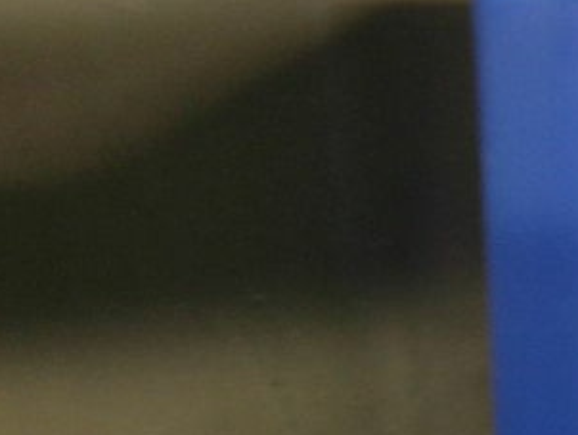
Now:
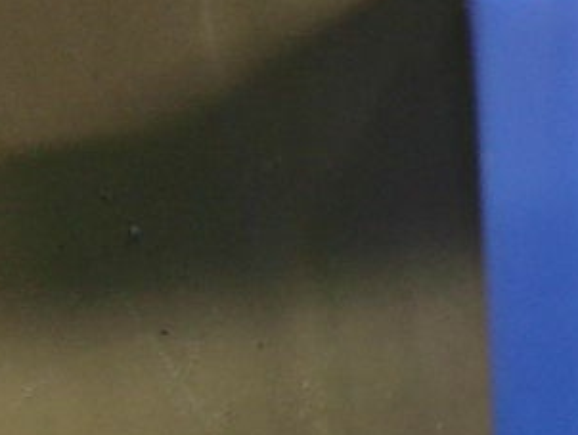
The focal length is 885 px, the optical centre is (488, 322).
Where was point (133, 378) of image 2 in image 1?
[242, 420]
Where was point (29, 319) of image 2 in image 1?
[157, 369]
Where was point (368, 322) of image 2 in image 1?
[447, 374]
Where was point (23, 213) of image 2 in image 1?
[160, 279]
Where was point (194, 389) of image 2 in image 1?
[294, 431]
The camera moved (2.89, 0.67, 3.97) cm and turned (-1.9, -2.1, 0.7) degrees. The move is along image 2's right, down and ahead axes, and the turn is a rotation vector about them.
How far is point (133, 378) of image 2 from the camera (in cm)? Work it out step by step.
Match in image 1: (242, 420)
Lens distortion: small
With the camera's turn undone = (242, 420) rotated by (1.9, 2.1, -0.7) degrees = (278, 392)
Disparity in x = 278 - 133 = 145 px
Pixels from centre = 278 - 488 = -210 px
Depth = (focal length * move right - pixels from centre * move ahead) / disparity = (885 * 2.89 - (-210) * 3.97) / 145 = (2557.65 - (-833.7)) / 145 = 3391.35 / 145 = 23.4 cm
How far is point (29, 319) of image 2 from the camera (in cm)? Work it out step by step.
Match in image 1: (157, 369)
Lens distortion: small
With the camera's turn undone = (157, 369) rotated by (1.9, 2.1, -0.7) degrees = (194, 343)
Disparity in x = 194 - 29 = 165 px
Pixels from centre = 194 - 488 = -294 px
Depth = (focal length * move right - pixels from centre * move ahead) / disparity = (885 * 2.89 - (-294) * 3.97) / 165 = (2557.65 - (-1167.18)) / 165 = 3724.83 / 165 = 22.6 cm
